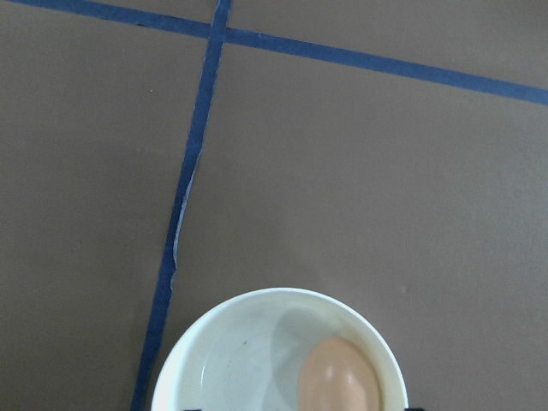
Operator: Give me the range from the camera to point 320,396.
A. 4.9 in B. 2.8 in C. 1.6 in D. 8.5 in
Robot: D
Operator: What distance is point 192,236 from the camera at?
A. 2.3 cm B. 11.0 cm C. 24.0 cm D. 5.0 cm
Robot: C
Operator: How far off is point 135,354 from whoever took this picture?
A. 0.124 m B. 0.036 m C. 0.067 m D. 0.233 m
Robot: D
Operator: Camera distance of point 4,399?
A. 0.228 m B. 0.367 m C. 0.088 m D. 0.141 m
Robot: A
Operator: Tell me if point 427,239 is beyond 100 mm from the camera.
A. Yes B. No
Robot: A
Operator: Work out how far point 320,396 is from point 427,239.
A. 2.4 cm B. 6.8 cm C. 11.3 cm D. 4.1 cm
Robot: C
